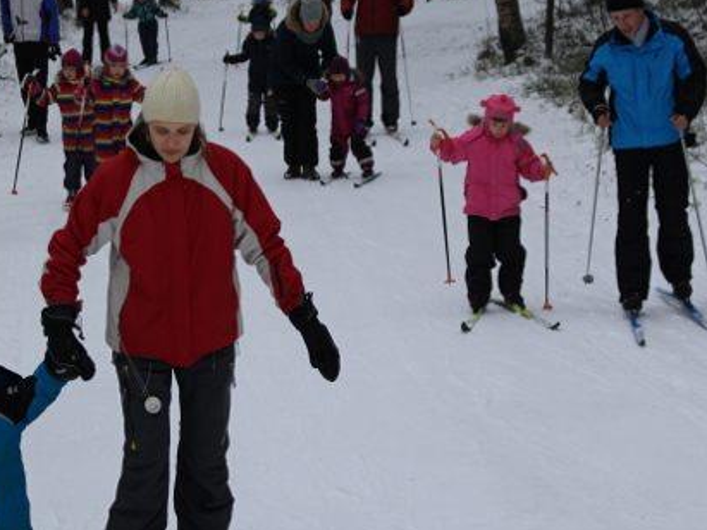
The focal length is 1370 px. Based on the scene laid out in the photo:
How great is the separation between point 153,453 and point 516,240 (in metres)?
4.73

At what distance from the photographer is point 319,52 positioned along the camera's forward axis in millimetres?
14366

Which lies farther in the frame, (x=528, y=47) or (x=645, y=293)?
(x=528, y=47)

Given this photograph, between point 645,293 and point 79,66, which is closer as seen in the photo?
point 645,293

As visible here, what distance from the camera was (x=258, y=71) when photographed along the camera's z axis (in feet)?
55.4

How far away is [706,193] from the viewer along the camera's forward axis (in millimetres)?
11743

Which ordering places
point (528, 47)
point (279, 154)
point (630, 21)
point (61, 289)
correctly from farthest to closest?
point (528, 47) > point (279, 154) > point (630, 21) > point (61, 289)

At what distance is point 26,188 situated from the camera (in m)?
14.7

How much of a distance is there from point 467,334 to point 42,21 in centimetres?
1057

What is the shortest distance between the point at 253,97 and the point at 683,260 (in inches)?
362

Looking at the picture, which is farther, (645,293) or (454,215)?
(454,215)

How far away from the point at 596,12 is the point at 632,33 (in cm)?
1280

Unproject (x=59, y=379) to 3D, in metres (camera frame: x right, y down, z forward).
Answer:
(-0.99, 0.38, 4.56)

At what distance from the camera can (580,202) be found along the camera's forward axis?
12.5 metres

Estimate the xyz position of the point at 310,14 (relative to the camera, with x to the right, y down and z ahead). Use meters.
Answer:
(-0.44, -2.56, 14.08)

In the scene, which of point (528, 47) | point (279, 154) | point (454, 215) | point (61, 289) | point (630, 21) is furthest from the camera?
point (528, 47)

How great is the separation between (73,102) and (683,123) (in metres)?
6.70

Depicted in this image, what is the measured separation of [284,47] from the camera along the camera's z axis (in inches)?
557

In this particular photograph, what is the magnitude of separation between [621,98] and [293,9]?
6191 mm

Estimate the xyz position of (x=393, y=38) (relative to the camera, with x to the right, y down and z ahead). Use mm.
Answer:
(462, -2654, 16211)

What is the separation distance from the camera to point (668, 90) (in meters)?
8.55

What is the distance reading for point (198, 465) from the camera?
4854 mm

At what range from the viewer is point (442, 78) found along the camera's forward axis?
67.3ft
